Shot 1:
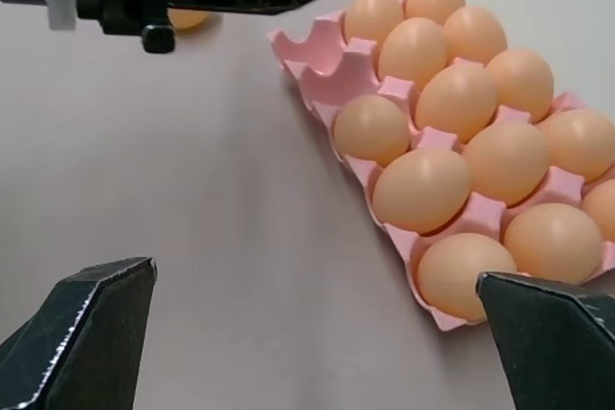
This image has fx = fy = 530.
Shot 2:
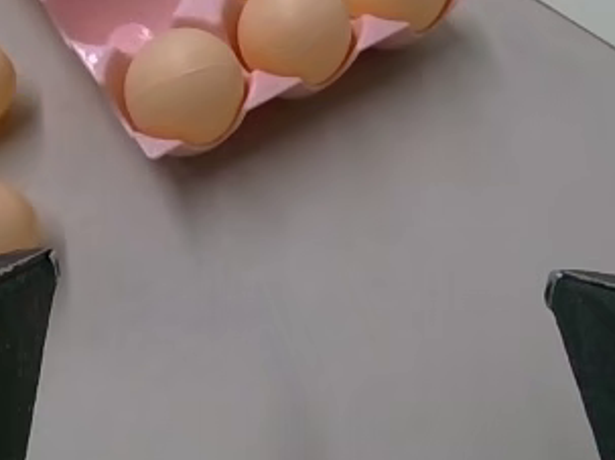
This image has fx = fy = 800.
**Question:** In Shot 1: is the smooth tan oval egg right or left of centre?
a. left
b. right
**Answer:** b.

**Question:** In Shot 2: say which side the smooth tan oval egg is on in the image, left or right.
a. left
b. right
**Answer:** a.

